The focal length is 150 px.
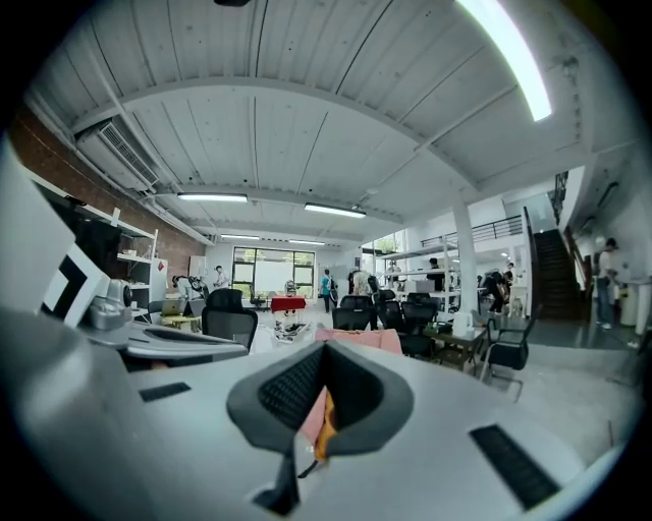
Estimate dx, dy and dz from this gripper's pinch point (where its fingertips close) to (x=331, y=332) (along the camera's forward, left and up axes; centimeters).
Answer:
(102.1, -3.2, -48.1)

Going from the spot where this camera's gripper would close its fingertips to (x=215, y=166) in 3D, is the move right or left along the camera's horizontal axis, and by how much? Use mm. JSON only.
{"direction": "left", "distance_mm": 1689}

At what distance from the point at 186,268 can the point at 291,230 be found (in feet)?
11.52

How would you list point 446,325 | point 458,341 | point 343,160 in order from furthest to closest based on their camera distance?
point 343,160 > point 446,325 > point 458,341

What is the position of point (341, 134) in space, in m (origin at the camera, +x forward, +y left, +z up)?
(1.428, -0.151, 1.452)

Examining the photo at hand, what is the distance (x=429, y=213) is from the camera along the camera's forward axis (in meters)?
2.82

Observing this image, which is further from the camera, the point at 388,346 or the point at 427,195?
the point at 427,195

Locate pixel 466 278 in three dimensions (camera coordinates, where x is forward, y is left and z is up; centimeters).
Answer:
(207.9, -233.2, -25.3)

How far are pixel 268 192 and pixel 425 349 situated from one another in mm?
3373

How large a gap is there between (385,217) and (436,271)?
1.74m

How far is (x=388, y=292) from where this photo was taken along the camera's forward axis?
7.343 feet

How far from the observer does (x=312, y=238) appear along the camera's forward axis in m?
4.75

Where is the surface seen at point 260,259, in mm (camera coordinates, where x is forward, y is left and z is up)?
(4690, 2187, 108)

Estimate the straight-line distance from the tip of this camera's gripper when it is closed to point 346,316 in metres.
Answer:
1.59

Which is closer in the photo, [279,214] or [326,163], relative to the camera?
[326,163]

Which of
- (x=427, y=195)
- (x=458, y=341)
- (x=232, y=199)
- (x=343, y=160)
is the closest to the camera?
(x=458, y=341)

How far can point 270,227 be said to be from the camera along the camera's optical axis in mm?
4215

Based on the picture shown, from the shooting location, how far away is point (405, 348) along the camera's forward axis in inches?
62.34

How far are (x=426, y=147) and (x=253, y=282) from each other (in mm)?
5201

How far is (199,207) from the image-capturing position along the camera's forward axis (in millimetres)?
2879

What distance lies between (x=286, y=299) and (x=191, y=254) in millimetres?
3547

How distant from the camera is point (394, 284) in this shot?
3.34 meters

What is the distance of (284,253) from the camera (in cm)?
492.2

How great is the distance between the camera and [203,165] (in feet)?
5.55

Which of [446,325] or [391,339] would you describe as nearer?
[391,339]

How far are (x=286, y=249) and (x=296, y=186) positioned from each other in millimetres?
2726

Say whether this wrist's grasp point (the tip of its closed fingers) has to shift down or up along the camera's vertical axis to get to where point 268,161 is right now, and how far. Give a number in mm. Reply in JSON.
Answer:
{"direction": "up", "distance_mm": 1482}
